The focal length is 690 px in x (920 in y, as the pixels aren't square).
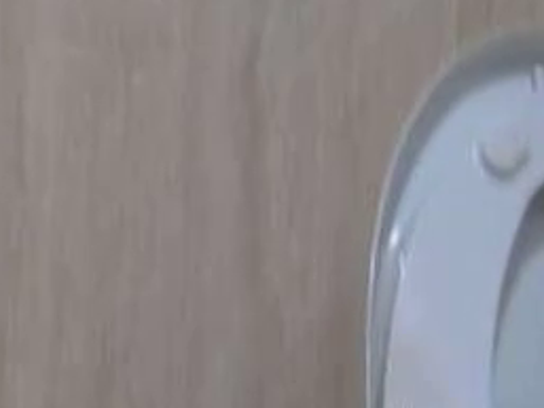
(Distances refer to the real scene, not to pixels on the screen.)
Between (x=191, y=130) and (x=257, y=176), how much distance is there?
92 mm

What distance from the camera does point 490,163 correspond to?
611 millimetres

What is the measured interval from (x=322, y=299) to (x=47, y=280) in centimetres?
33.9

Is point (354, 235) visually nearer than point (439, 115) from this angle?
No

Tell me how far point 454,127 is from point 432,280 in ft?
0.403

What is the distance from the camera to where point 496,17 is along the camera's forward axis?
93.9cm

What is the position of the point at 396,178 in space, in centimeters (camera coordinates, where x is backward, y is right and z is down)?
(-59.4, 9.9, -1.5)

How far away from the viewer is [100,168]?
82.6 centimetres

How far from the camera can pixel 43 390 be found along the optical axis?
786mm

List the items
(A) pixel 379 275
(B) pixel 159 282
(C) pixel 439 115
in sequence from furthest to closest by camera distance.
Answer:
1. (B) pixel 159 282
2. (C) pixel 439 115
3. (A) pixel 379 275

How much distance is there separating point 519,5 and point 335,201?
0.303m

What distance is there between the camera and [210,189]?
0.852 metres

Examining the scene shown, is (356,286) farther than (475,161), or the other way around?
(356,286)

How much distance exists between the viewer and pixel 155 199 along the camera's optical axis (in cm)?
83.7

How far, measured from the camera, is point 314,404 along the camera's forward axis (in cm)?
85.1

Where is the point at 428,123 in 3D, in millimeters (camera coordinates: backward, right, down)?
(-631, 131, -51)

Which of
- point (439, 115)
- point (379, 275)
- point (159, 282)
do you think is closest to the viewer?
point (379, 275)

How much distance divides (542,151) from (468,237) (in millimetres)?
99

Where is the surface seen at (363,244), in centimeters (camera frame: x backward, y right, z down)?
(-88.1, 10.7, 3.9)

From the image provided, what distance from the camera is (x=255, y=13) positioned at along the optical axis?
2.882 ft

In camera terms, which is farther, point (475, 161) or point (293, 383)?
point (293, 383)

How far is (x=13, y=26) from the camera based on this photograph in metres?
0.815

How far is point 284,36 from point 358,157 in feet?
0.478
